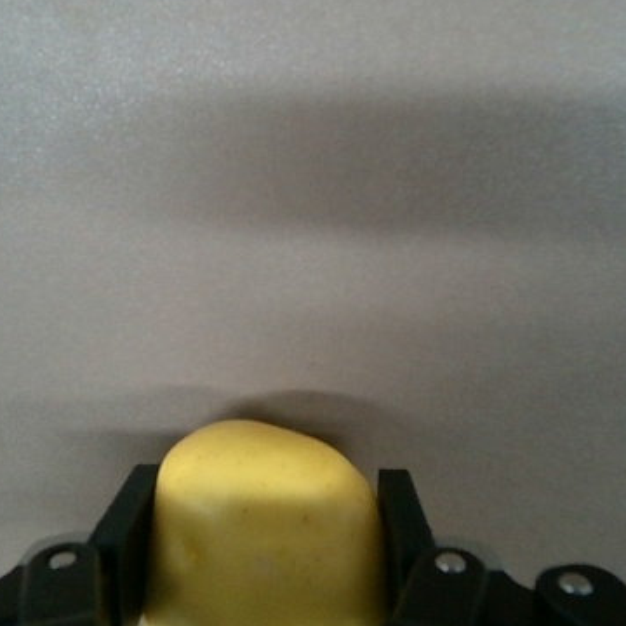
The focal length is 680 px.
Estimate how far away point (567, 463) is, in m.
0.159
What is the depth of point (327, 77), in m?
0.140
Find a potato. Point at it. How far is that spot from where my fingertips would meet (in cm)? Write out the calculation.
Where the fingertips would meet: pixel (272, 531), depth ≈ 16.4 cm
Potato: pixel (265, 578), depth ≈ 12.0 cm
Forward = object depth − fingertip depth = 12.0 − 16.4 = -4.4 cm
Right of the fingertips ≈ 0.1 cm
Down from the fingertips ≈ -0.8 cm
Distance = √(forward² + right² + down²) = √((-4.4)² + 0.1² + (-0.8)²) = 4.5 cm
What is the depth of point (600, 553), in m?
0.164
